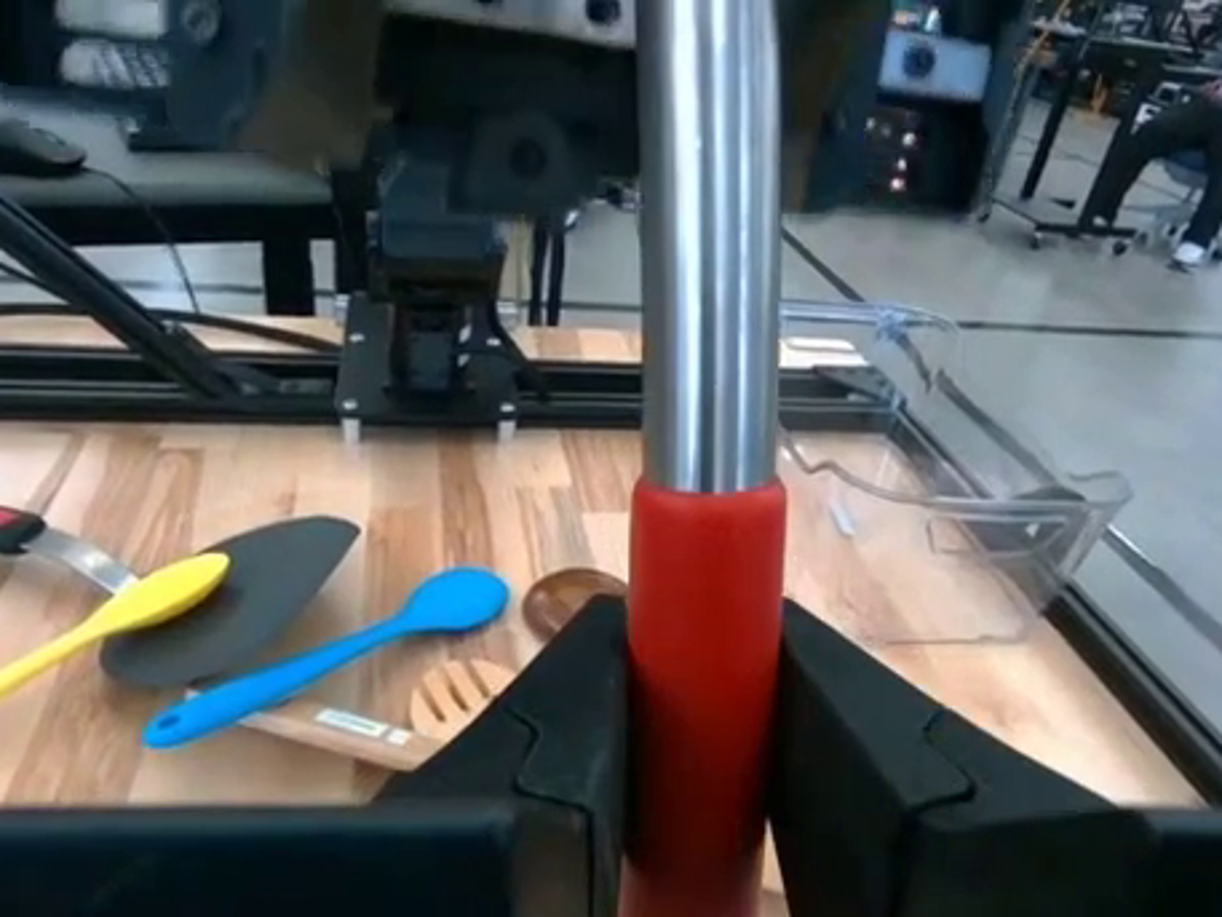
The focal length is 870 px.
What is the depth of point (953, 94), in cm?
17.0
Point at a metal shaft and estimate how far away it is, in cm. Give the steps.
Position in the image: (704, 38)
Endpoints: (644, 246), (777, 244)
Size in pixels = √((777 − 644)² + (246 − 244)²) = 133 px
Actual size ≈ 1.3 cm
Depth = focal length × actual size ÷ size in pixels = 870 × 1.3 ÷ 133 = 8.5 cm
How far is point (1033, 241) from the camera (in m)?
4.723
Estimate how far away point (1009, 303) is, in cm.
380.7
